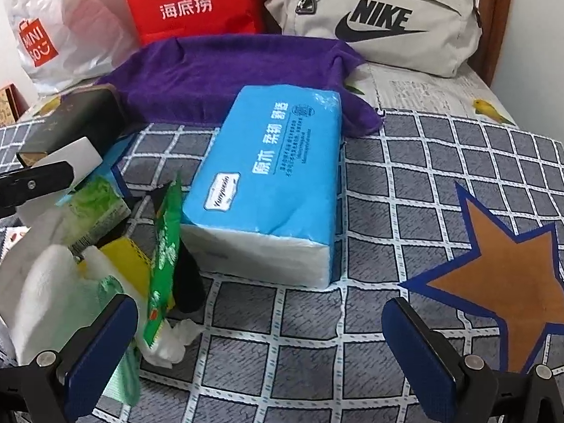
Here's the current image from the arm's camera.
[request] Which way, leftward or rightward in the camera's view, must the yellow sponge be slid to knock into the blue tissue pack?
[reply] rightward
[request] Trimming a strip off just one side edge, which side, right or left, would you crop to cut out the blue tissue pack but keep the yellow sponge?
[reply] right
